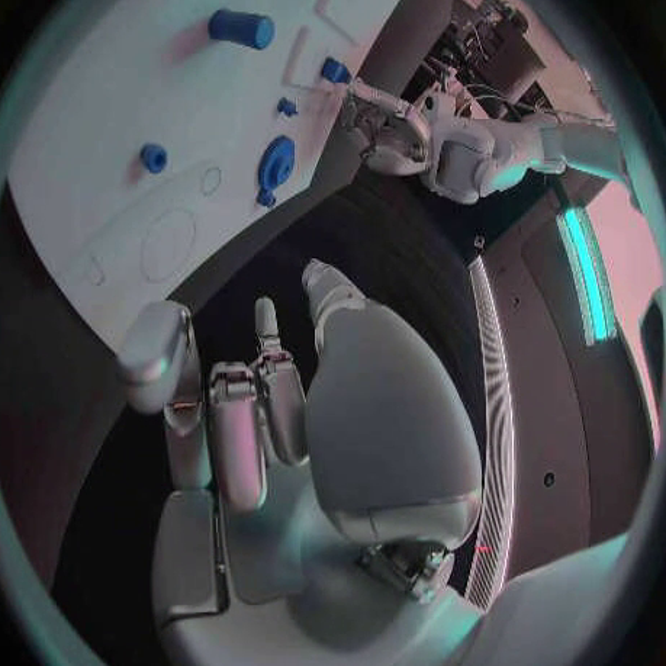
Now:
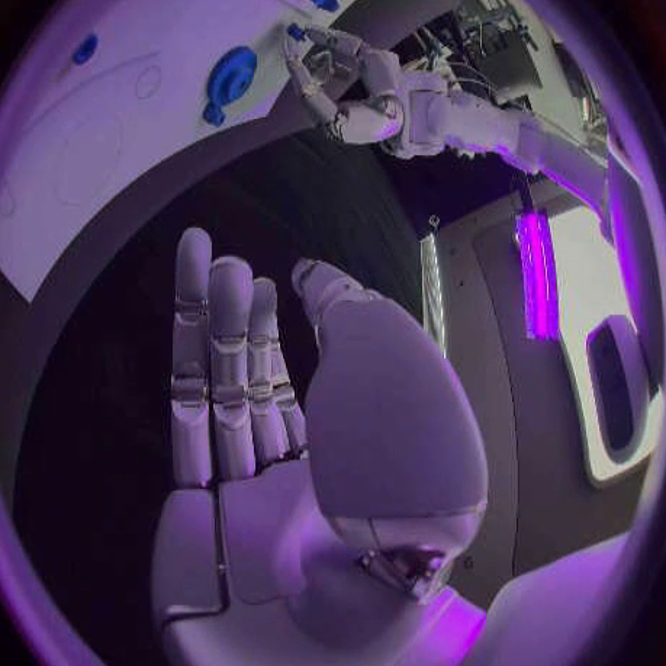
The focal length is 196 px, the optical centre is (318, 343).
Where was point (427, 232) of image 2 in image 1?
[474, 256]
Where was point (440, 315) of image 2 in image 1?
[498, 338]
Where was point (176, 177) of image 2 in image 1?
[241, 252]
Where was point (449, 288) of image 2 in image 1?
[502, 308]
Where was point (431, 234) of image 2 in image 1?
[478, 256]
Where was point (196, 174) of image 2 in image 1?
[257, 247]
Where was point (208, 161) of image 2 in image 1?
[265, 234]
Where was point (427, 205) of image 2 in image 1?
[469, 227]
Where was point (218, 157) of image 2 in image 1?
[273, 229]
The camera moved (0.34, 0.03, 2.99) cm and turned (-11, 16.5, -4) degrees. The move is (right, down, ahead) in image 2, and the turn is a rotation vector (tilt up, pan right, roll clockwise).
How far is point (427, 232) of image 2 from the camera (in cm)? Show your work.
Same point in image 1: (474, 256)
Lens distortion: too large to triangulate
Depth by eye ~ 281.9 cm
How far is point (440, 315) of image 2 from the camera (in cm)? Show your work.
Same point in image 1: (498, 338)
Lens distortion: too large to triangulate
Depth by eye ~ 210.2 cm
